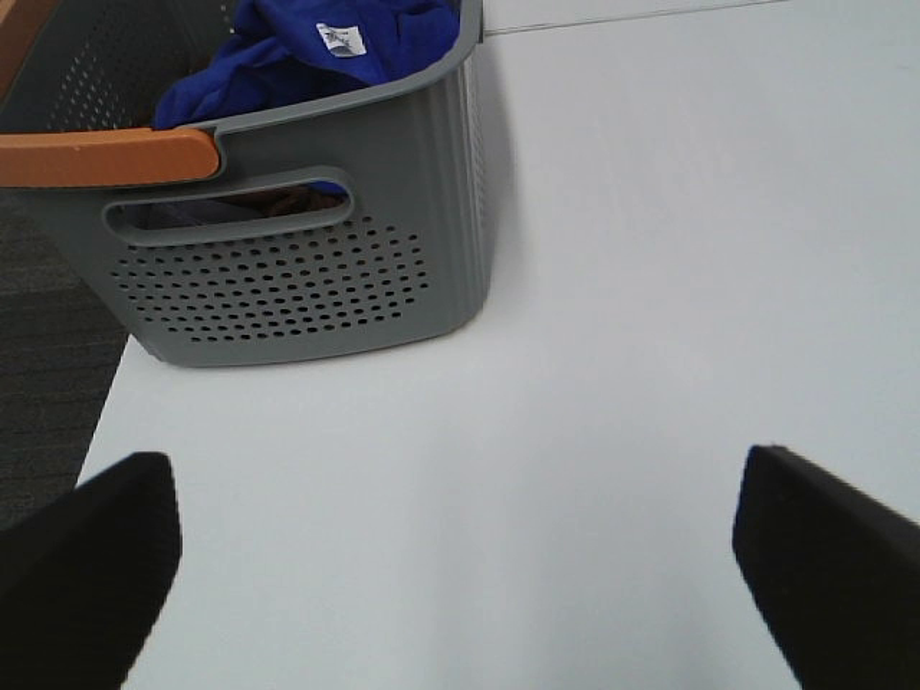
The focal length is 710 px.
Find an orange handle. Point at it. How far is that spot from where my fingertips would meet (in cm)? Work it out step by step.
Where the fingertips would meet: pixel (457, 500), depth ≈ 12.1 cm
Orange handle: pixel (108, 155), depth ≈ 30.8 cm
Ahead = object depth − fingertip depth = 30.8 − 12.1 = 18.7 cm
Right of the fingertips ≈ -15.0 cm
Down from the fingertips ≈ -10.0 cm
Straight-line distance = √(ahead² + right² + down²) = √(18.7² + (-15.0)² + (-10.0)²) = 26.0 cm
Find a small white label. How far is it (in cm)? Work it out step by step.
Pixel: (341, 36)
Edge pixels: (322, 39), (364, 43)
Size in pixels = √((364 − 322)² + (43 − 39)²) = 42 px
Actual size ≈ 3.3 cm
Depth = focal length × actual size / size in pixels = 710 × 3.3 / 42 = 55.8 cm
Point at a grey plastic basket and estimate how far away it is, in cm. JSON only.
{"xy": [302, 273], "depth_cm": 38.9}
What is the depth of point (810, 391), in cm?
40.3
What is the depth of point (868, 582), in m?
0.09
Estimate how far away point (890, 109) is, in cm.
54.9
